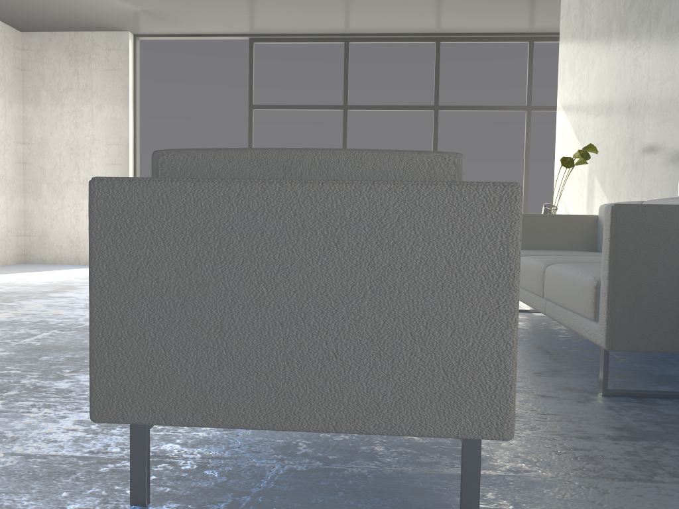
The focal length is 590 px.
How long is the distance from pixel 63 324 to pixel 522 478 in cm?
238

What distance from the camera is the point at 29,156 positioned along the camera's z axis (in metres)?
6.39

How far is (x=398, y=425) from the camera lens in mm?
1006

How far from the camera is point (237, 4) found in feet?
17.8

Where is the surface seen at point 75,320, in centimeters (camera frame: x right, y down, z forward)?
(-133, 33, 297)

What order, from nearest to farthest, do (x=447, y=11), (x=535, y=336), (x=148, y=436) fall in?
(x=148, y=436), (x=535, y=336), (x=447, y=11)

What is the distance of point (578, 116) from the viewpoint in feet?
15.0

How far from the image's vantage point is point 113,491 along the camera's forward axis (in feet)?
3.69

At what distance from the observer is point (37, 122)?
250 inches

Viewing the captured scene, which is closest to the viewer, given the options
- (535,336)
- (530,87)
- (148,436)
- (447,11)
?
(148,436)

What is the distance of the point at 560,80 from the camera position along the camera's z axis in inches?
199

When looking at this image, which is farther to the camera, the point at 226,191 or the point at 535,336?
the point at 535,336

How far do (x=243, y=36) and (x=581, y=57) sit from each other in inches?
136

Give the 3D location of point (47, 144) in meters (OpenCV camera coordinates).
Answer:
(-3.16, -1.19, 6.36)

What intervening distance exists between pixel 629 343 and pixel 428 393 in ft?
3.38

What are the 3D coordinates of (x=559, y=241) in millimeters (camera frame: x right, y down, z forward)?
(1309, -77, 3492)

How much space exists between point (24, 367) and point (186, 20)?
4710mm

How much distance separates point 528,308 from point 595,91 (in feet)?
5.64

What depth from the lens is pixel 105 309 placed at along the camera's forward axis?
3.38 feet

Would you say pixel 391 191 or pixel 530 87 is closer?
pixel 391 191

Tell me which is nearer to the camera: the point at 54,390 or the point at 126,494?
the point at 126,494

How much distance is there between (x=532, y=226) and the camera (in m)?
3.50

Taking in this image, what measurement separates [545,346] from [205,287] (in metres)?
1.92
